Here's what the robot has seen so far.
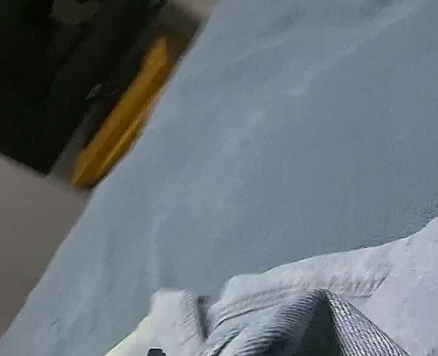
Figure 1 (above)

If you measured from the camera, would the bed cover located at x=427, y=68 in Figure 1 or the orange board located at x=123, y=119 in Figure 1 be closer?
The bed cover

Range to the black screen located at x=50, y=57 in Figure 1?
4.7 ft

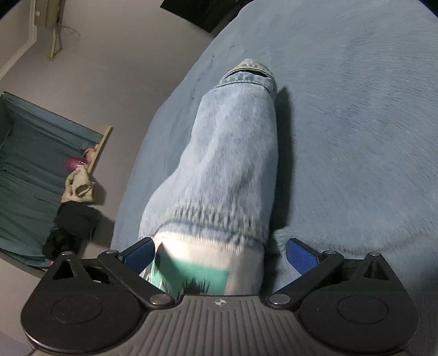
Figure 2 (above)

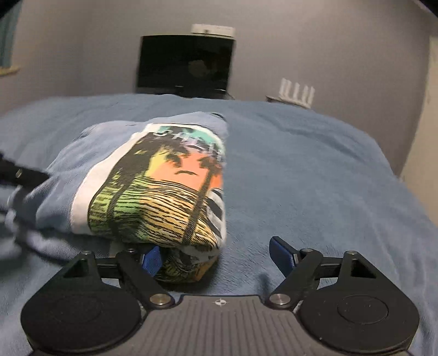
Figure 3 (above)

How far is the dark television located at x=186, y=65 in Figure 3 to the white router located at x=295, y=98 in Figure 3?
3.0 ft

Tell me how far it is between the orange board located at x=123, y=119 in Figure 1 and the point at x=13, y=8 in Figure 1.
1.7 ft

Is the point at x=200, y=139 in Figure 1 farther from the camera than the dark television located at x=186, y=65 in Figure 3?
No

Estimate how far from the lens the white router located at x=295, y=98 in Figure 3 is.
5.0 ft

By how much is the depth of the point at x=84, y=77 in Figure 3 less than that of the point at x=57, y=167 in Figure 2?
1.3 ft

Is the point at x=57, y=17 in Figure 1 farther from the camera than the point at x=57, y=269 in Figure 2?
Yes

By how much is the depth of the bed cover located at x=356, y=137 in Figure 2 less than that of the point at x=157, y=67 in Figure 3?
4.1 ft

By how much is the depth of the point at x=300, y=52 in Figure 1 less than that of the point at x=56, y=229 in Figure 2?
3.6 ft

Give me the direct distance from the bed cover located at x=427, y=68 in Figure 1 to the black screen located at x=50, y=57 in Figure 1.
4.5 ft

